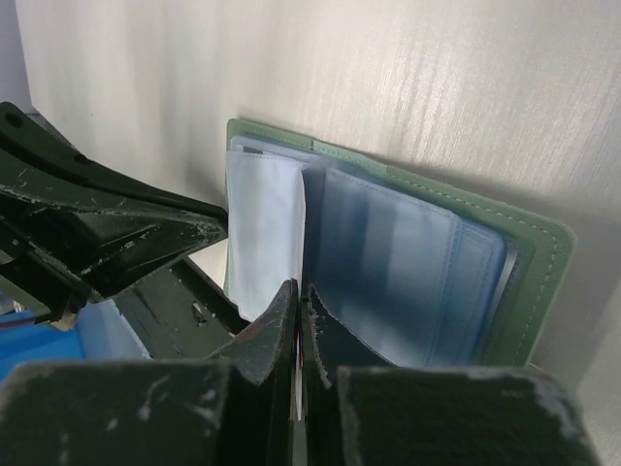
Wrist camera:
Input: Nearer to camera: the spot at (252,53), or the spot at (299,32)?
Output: the spot at (299,32)
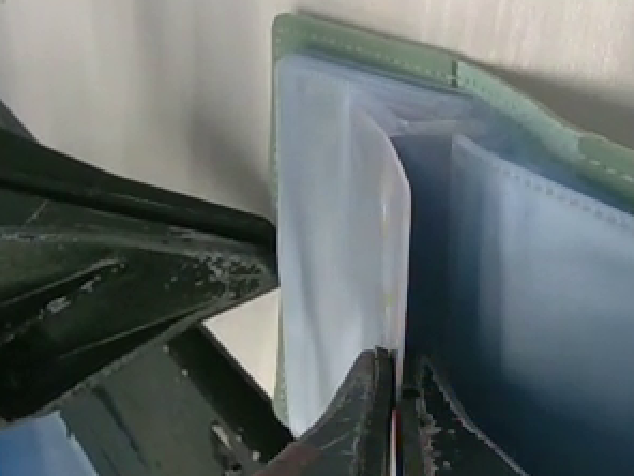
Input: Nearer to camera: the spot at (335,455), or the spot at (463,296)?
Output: the spot at (335,455)
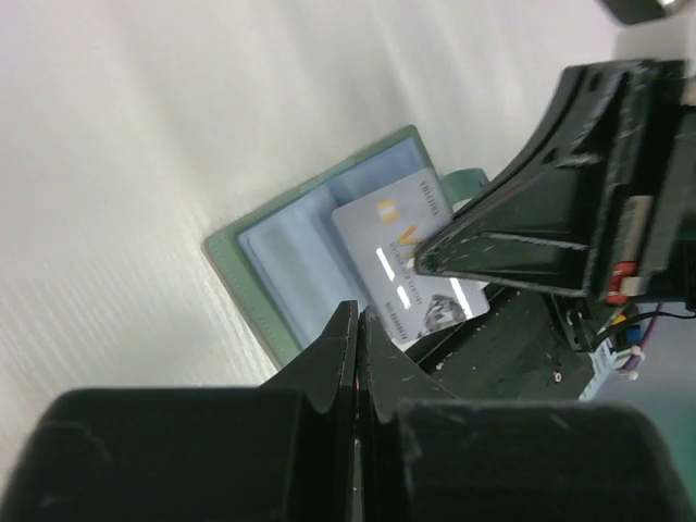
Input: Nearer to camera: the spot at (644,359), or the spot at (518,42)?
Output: the spot at (518,42)
